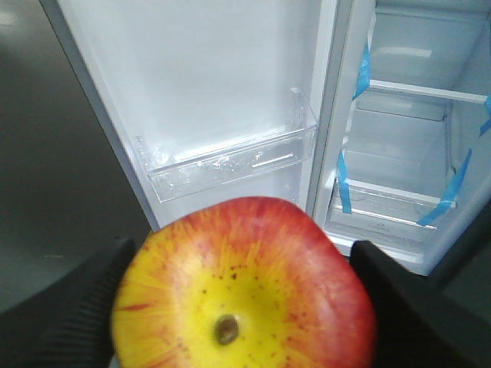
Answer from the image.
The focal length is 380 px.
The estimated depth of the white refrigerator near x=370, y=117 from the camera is 48.6 inches.
